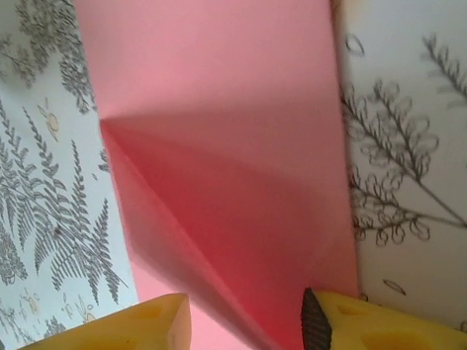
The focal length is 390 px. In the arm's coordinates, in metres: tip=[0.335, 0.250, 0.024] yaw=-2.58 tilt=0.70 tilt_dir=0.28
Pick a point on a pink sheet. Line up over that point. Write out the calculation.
Pink sheet: pixel (205, 23)
Going straight down, the gripper lands at: (278, 285)
Offset right in the picture ≈ -0.020 m
Offset up in the picture ≈ 0.068 m
Picture right, in the arm's axes = (cos(yaw), sin(yaw)) = (cos(-2.58), sin(-2.58)) = (-0.846, -0.533)
Picture up, in the arm's axes = (-sin(yaw), cos(yaw)) = (0.533, -0.846)
Move = offset right · picture right + offset up · picture up = -0.020 · (-0.846, -0.533) + 0.068 · (0.533, -0.846) = (0.053, -0.047) m
Goal = tip + move = (0.335, 0.250) + (0.053, -0.047) = (0.388, 0.203) m
Distance to move = √(0.053² + (-0.047)²) = 0.071 m
Lined up before the move (within 0.02 m)? 0.071 ≥ 0.02, so no
